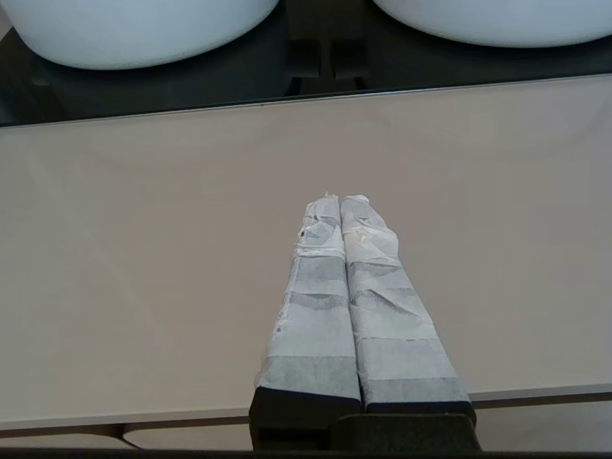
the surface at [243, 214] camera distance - 0.301 meters
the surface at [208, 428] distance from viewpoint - 0.217 meters
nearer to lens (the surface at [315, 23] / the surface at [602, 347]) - the surface at [602, 347]
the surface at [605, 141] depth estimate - 0.321 meters
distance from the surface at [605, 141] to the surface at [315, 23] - 0.309 meters
